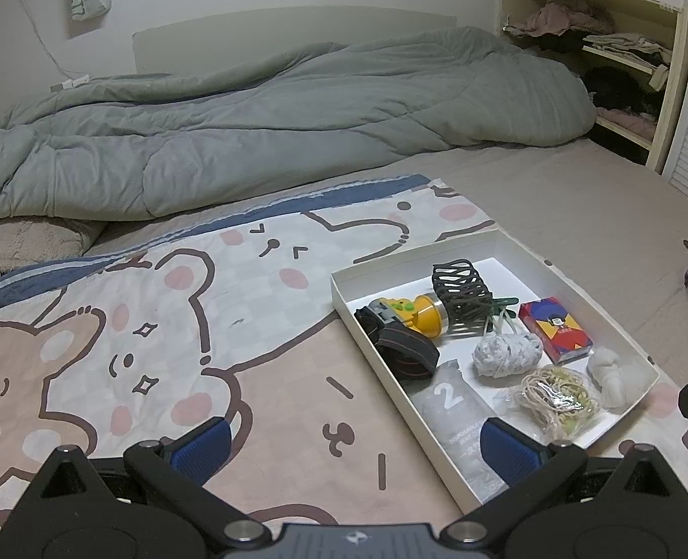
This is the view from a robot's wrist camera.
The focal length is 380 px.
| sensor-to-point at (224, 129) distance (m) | 0.740 |
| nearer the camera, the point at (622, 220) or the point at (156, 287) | point at (156, 287) |
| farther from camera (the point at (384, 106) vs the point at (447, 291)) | point at (384, 106) |
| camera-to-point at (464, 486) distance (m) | 0.240 |
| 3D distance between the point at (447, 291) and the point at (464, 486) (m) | 0.233 |
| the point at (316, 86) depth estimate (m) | 0.857 |
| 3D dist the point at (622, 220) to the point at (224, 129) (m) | 0.896 |
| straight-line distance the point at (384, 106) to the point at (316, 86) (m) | 0.184 |
